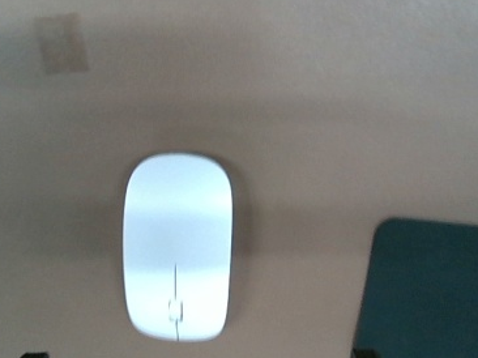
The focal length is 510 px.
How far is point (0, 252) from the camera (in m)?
0.296
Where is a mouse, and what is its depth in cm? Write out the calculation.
Position in the image: (179, 246)
Endpoints: (122, 245), (231, 249)
Apparent size = √((231 − 122)² + (249 − 245)²) = 109 px
Actual size ≈ 5.9 cm
Depth = focal length × actual size / apparent size = 510 × 5.9 / 109 = 27.6 cm
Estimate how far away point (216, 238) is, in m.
0.274
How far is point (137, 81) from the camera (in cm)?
26.6
